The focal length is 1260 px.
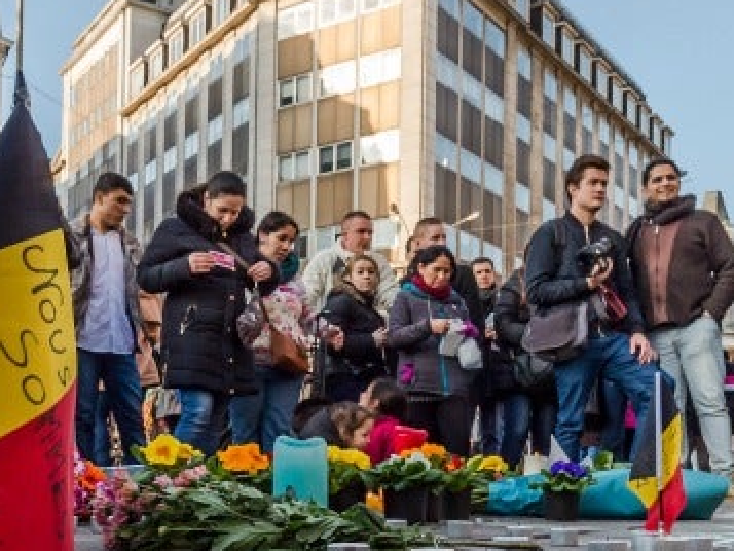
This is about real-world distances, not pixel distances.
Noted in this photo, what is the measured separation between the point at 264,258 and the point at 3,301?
217 inches

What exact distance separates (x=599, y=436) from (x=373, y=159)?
29.2 m

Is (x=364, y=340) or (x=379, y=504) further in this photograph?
(x=364, y=340)

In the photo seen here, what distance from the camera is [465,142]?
129 feet

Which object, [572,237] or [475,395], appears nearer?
[572,237]

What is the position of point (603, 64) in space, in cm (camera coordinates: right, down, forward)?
(988, -887, 5367)

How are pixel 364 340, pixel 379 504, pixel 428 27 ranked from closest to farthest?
pixel 379 504
pixel 364 340
pixel 428 27

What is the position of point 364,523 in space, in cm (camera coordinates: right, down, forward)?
(-1, 71, 367)

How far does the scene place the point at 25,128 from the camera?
190 cm

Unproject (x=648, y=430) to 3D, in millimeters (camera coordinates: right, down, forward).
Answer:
(1404, 775, 6506)

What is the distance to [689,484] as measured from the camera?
6.14 m

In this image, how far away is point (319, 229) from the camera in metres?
37.8

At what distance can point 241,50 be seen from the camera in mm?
42186

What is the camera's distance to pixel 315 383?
26.3 feet

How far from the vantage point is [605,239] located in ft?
24.1

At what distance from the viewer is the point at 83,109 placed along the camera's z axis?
199 feet

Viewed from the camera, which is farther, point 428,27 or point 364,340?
point 428,27

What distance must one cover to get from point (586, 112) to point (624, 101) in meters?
5.88

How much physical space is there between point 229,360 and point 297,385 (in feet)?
3.11

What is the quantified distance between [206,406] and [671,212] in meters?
2.96

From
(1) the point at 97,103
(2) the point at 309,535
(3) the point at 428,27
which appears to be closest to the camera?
(2) the point at 309,535

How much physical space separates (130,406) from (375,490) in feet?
7.80

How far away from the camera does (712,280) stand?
7.45 meters
